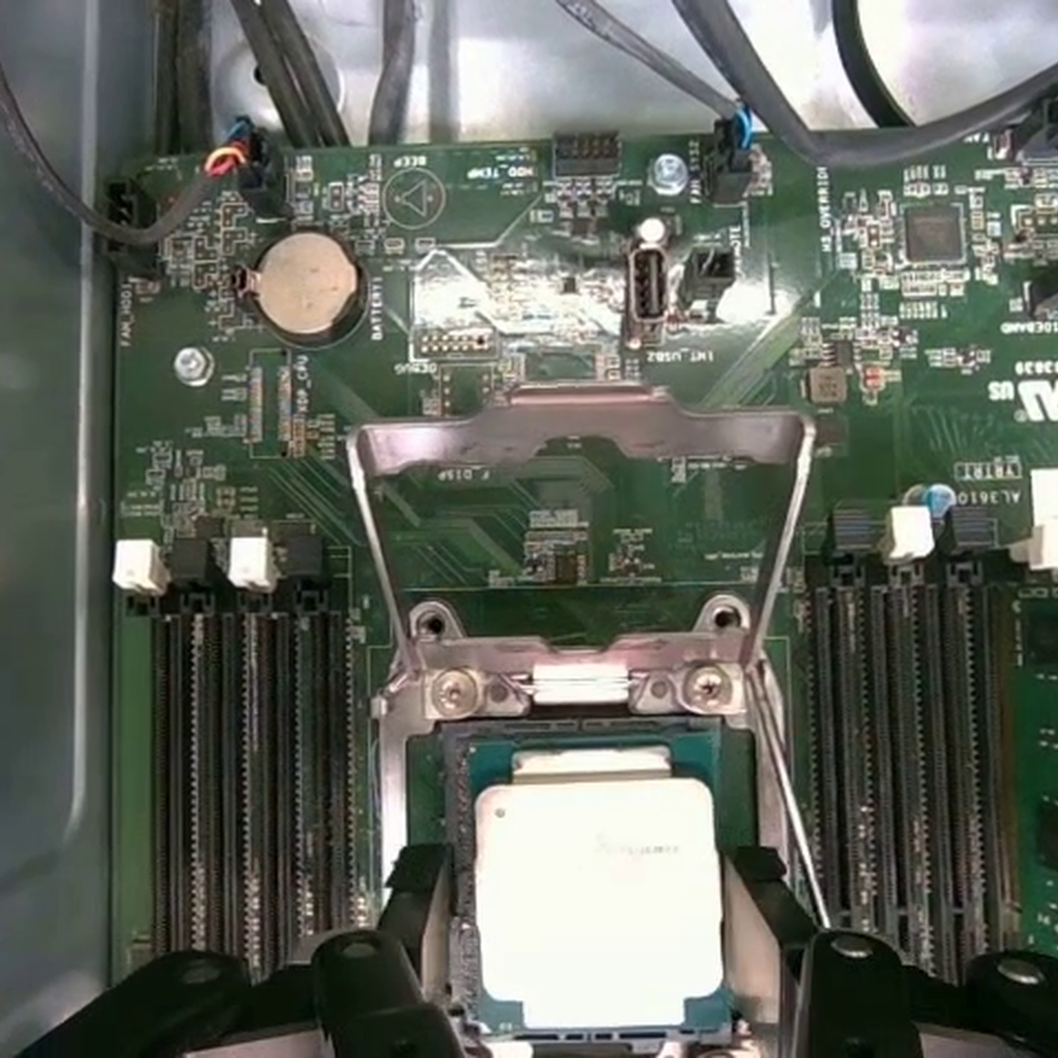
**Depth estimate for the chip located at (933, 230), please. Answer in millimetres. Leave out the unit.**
170

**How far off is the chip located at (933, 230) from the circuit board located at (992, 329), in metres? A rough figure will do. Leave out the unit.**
0.02

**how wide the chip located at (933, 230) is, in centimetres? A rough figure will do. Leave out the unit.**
1

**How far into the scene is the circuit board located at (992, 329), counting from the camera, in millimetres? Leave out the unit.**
169

